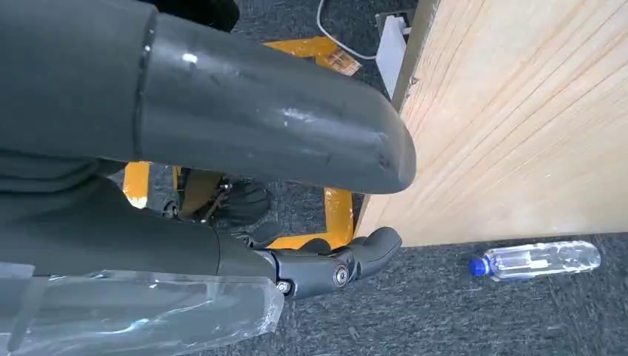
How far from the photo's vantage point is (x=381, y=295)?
25.26 inches

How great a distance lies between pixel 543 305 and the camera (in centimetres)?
60.8

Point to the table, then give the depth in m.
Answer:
(518, 148), 0.201 m

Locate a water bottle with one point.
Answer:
(536, 259)

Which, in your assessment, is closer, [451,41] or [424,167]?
[451,41]

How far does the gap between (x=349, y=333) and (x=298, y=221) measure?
0.247 meters

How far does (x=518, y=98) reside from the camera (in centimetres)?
14.4

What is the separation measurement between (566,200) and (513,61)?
312 mm

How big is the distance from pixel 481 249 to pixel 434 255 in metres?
0.097

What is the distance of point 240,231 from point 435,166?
1.757 feet

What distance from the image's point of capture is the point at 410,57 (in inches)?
4.84

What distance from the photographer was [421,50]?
0.368ft

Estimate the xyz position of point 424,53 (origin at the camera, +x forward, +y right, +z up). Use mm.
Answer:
(113, 39, 45)

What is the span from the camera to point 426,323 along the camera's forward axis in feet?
2.016

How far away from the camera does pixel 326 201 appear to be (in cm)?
71.9

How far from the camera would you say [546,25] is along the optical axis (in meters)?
0.104

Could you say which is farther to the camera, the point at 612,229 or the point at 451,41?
the point at 612,229

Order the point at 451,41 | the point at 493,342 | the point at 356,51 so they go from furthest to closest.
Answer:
the point at 356,51, the point at 493,342, the point at 451,41

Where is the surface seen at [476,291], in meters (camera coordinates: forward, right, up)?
(0.628, 0.320, -0.218)
